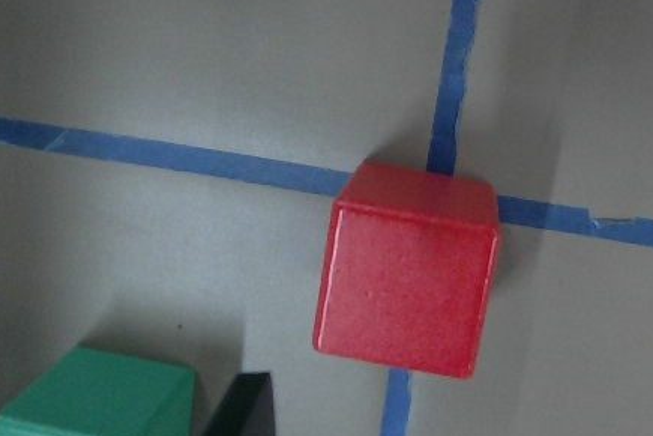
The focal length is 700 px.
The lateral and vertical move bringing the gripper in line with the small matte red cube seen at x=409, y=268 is 18 millimetres to the left and 14 millimetres up.
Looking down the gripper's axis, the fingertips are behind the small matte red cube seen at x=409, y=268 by 44 millimetres.
